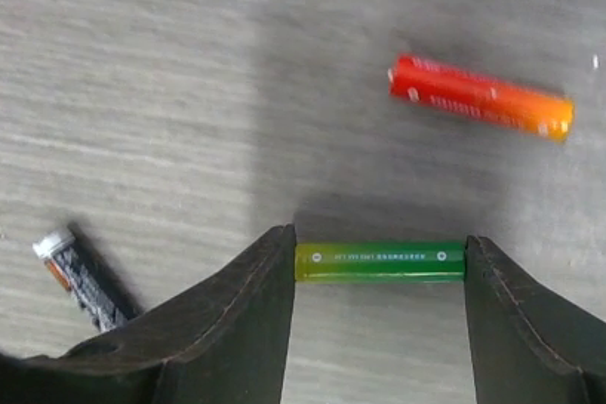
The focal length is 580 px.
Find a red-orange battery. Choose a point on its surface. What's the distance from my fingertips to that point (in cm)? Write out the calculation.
Where the fingertips would meet: pixel (379, 247), depth ≈ 14.9 cm
Red-orange battery: pixel (452, 89), depth ≈ 13.2 cm
Forward = object depth - fingertip depth = 13.2 - 14.9 = -1.7 cm
Right of the fingertips ≈ 1.7 cm
Down from the fingertips ≈ -3.8 cm
Distance = sqrt(forward^2 + right^2 + down^2) = sqrt((-1.7)^2 + 1.7^2 + (-3.8)^2) = 4.5 cm
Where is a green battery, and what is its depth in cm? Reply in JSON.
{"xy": [377, 262], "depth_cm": 14.3}
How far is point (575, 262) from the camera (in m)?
0.150
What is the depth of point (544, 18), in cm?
13.5
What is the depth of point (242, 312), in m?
0.093
